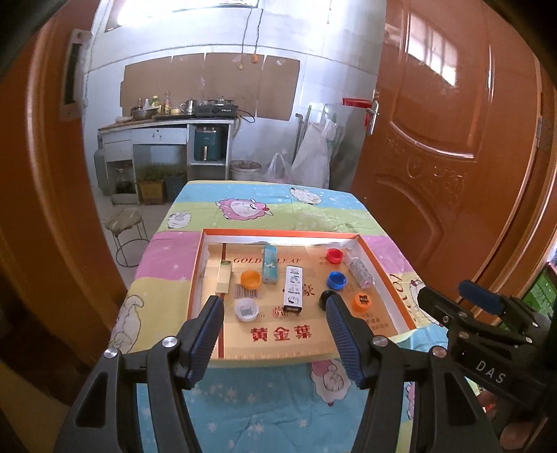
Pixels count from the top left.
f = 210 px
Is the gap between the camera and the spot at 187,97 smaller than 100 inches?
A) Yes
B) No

A)

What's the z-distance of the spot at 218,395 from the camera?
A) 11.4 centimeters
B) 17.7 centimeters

B)

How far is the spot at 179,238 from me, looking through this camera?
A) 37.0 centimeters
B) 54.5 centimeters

A)

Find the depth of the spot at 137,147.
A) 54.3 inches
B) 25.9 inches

A)

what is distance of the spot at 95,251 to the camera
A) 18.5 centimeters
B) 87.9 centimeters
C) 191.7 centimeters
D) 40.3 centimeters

A)

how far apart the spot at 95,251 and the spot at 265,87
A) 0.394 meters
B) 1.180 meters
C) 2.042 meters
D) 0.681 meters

C)

